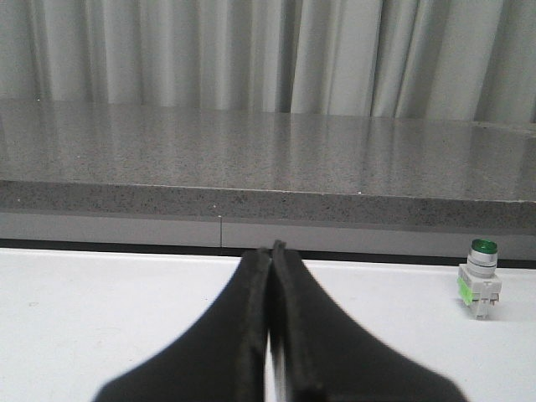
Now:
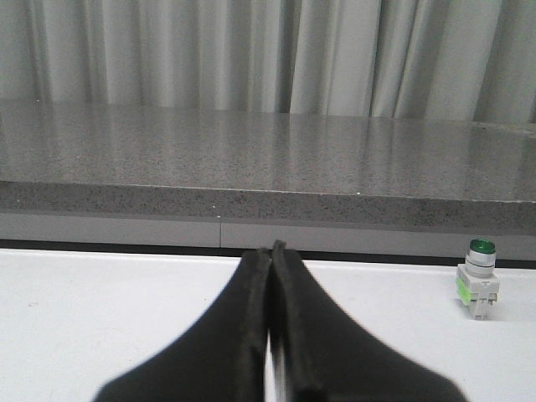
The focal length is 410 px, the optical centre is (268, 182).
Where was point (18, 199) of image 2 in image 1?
[18, 198]
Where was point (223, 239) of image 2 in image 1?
[223, 239]
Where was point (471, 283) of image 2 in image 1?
[473, 283]
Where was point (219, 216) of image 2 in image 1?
[219, 216]
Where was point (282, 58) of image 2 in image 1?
[283, 58]
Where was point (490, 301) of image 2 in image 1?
[492, 301]
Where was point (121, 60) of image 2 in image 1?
[121, 60]
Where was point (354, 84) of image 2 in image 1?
[355, 84]
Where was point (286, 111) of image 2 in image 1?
[287, 111]
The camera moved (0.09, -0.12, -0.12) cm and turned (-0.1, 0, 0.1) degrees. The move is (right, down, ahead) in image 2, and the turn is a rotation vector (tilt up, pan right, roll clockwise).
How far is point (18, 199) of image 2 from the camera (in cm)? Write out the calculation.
Same point in image 1: (18, 198)
Lens distortion: small
Corrected for the turn = (18, 198) rotated by (0.1, 0, -0.1) degrees = (18, 198)
Shift in y = 198 - 199 = -1 px, too small to triangulate
Depth by eye ≈ 51.8 cm
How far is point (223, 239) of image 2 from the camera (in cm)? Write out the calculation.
Same point in image 1: (223, 239)
Lens distortion: small
Corrected for the turn = (223, 239) rotated by (0.1, 0, -0.1) degrees = (223, 238)
Shift in y = 238 - 239 = -1 px, too small to triangulate
Depth by eye ≈ 55.0 cm
